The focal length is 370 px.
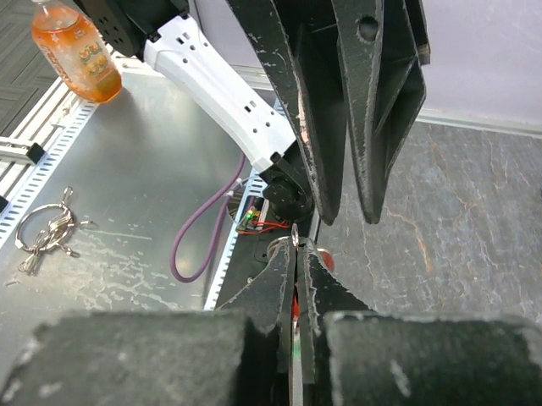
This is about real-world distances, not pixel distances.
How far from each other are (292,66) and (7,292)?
22.56 inches

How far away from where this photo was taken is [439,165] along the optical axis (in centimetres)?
59.3

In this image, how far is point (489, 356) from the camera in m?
0.030

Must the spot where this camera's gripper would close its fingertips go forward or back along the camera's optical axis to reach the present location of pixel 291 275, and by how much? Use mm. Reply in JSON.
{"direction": "back", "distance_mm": 45}

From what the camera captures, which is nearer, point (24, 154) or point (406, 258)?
point (406, 258)

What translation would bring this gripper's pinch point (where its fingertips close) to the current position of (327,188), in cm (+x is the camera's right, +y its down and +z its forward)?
(1.5, -2.4, 1.7)

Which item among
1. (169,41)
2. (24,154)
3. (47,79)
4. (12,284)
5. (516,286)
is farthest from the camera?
(47,79)

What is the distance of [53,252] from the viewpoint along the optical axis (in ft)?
1.870

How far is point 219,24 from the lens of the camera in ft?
2.272

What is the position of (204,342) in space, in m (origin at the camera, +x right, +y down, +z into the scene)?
(-0.006, 0.012, 0.033)

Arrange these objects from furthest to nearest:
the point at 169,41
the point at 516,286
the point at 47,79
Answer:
the point at 47,79
the point at 516,286
the point at 169,41

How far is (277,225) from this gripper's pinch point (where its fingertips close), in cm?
40.0

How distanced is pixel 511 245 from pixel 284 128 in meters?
0.374

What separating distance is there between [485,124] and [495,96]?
0.192ft

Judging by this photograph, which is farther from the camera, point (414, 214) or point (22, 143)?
point (22, 143)

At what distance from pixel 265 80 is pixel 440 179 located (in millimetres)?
384

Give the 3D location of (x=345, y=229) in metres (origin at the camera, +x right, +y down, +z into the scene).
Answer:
(0.114, 0.040, 0.548)

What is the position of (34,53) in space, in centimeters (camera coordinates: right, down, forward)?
(-133.0, -84.5, 217.4)

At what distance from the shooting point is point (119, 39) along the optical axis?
0.409 meters

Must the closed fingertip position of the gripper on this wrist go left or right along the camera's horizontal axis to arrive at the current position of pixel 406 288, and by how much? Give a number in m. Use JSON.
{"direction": "right", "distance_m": 0.177}

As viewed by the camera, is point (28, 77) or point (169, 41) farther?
point (28, 77)

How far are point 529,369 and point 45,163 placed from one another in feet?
2.492

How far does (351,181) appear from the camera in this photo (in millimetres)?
592

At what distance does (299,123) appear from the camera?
0.161 metres

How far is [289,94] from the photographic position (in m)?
0.160

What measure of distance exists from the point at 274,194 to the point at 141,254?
0.228 meters

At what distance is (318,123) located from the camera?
163mm
